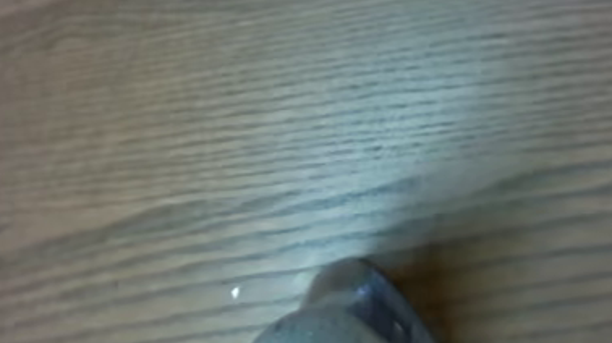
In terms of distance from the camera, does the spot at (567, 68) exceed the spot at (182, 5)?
Nope
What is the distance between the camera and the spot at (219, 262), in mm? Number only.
229
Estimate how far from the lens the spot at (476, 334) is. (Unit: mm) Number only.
206
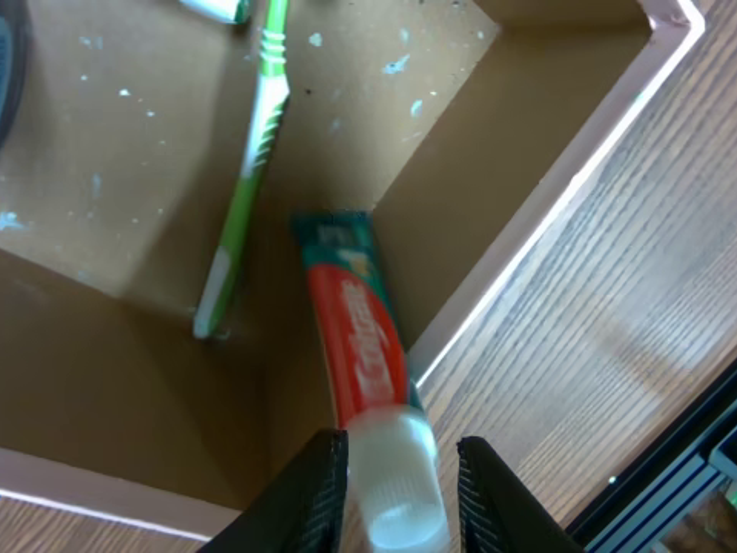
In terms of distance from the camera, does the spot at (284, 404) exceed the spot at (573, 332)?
Nope
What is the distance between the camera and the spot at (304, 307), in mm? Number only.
232
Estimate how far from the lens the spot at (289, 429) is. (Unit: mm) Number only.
184
